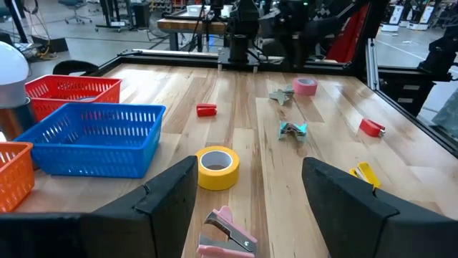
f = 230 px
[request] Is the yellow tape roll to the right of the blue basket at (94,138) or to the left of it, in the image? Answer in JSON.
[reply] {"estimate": "right"}
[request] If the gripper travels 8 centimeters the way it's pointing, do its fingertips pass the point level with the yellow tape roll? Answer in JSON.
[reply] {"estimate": false}
